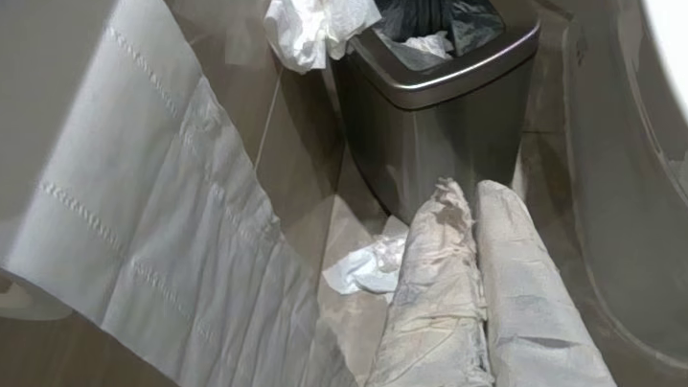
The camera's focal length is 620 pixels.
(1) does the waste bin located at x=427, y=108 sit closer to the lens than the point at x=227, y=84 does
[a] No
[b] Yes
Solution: a
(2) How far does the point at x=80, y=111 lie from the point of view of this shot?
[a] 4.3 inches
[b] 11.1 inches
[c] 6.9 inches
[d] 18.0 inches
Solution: c
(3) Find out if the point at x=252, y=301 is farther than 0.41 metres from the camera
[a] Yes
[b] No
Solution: b
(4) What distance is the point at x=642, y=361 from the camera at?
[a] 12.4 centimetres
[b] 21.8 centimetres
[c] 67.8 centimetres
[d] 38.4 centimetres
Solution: c
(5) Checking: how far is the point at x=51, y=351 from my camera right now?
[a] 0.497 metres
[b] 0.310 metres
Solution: b
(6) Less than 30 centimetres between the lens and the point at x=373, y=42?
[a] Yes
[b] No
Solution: b
